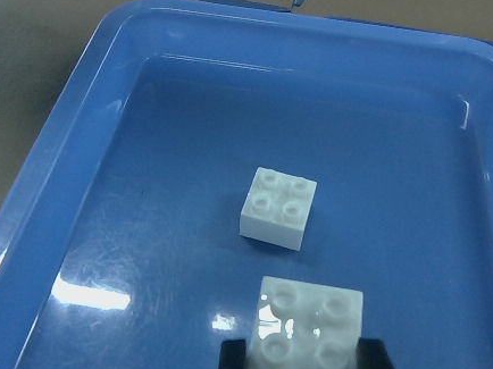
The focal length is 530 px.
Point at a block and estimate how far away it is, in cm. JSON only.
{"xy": [307, 330], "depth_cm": 15.4}
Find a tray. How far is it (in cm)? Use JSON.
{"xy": [113, 276], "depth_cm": 25.7}
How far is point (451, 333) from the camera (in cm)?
25.0
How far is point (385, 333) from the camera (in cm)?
24.8
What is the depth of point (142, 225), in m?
0.276
